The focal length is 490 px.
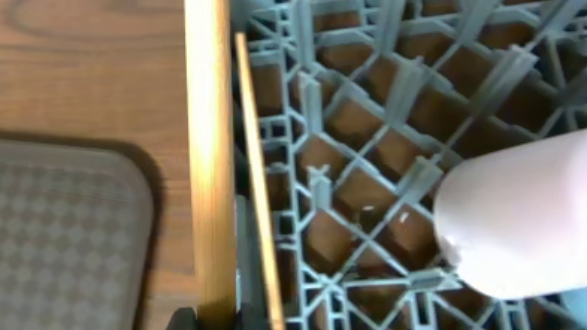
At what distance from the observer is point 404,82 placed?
0.897 feet

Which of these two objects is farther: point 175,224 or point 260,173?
point 175,224

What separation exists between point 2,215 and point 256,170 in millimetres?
218

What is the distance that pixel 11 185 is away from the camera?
1.164 ft

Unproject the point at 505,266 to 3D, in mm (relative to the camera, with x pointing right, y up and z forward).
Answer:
(93, -45, 230)

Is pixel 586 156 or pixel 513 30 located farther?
pixel 513 30

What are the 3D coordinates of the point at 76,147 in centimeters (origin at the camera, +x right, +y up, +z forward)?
(-17.1, 1.4, 36.2)

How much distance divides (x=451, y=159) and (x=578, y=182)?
122 mm

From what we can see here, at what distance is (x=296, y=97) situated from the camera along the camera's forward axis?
0.350m

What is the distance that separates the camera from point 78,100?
0.372 meters

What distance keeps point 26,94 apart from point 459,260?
13.57 inches

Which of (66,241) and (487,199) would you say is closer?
(487,199)

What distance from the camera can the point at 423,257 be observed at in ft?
1.047

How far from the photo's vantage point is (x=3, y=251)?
13.41 inches

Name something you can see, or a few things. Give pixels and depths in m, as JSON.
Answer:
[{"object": "pink cup", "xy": [554, 221], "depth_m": 0.203}, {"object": "chopstick", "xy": [203, 126], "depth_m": 0.084}]

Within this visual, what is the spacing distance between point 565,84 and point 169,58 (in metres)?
0.274

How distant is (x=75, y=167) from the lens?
1.160ft

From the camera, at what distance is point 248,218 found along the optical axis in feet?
0.963
